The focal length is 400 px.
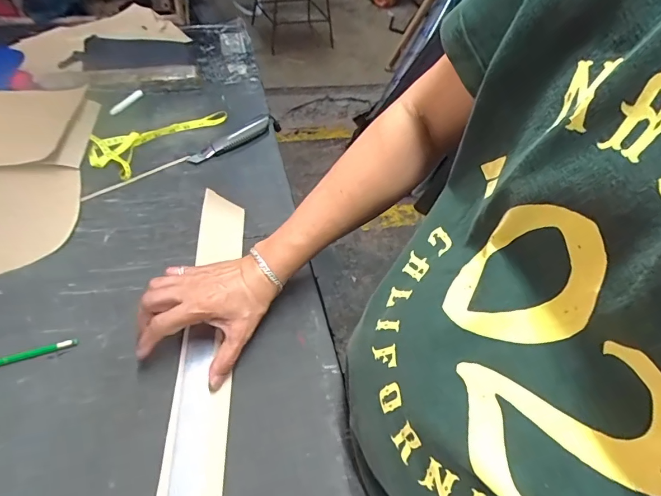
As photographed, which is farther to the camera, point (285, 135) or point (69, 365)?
point (285, 135)

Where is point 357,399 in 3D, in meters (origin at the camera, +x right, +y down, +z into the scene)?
(0.022, 0.127, 0.332)

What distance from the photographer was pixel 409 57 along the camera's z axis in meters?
2.053

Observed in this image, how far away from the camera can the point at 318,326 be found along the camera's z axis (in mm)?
492

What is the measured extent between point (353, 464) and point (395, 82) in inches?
76.95

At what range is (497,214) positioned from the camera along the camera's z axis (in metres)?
0.248

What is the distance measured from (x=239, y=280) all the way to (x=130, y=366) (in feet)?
0.507

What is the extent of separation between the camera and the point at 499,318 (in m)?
0.235

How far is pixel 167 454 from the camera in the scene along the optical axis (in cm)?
39.5

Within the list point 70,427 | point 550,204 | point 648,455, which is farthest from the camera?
point 70,427

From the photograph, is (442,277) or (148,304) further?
(148,304)

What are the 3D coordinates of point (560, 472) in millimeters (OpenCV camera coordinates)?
(113, 110, 195)

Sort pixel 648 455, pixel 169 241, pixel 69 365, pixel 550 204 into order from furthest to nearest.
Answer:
1. pixel 169 241
2. pixel 69 365
3. pixel 550 204
4. pixel 648 455

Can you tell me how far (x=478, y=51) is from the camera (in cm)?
29.2

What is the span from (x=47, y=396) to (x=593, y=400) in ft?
1.589

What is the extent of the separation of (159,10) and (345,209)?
7.686ft

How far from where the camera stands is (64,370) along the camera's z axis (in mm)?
436

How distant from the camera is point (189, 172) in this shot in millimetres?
651

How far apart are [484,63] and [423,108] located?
0.280ft

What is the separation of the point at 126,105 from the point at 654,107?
808 millimetres

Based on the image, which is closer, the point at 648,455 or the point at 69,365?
the point at 648,455

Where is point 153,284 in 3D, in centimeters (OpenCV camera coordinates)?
(-19.5, 4.0, 44.0)

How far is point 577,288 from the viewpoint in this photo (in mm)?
199
